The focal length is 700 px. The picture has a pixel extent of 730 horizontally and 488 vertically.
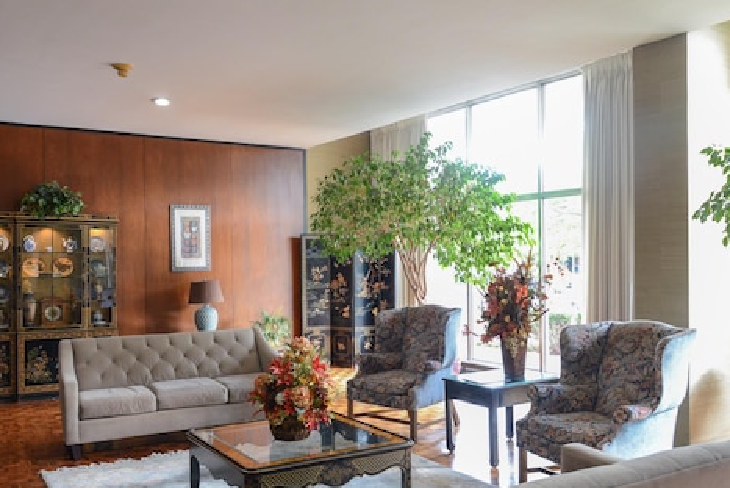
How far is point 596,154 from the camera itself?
21.6 ft

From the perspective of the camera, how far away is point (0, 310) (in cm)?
714

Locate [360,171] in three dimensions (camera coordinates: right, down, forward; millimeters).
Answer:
(-45, -682, 6635)

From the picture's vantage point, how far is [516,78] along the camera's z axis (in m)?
5.97

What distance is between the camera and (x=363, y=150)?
10.1 metres

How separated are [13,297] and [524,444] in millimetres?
5493

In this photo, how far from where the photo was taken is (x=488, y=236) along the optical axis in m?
6.27

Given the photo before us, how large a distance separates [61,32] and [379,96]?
2.85 meters

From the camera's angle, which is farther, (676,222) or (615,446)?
(676,222)

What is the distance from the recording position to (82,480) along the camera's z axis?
445 centimetres

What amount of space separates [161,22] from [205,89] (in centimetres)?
170

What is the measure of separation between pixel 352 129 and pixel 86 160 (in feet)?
9.92

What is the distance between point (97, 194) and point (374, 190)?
346 centimetres

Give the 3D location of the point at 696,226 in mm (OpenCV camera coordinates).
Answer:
(2272, -122, 4841)

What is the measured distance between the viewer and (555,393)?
4376 mm

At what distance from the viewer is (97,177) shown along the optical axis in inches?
315

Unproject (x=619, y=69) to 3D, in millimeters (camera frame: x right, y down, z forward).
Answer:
(2300, -1571, 6416)

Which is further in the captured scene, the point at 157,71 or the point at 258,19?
the point at 157,71

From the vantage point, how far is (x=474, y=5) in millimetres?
4312

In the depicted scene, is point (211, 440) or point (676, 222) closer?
point (211, 440)

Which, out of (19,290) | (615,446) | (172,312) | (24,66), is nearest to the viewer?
(615,446)

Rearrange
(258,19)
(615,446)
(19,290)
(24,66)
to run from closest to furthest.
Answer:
(615,446) → (258,19) → (24,66) → (19,290)

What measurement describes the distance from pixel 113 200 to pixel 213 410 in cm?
357
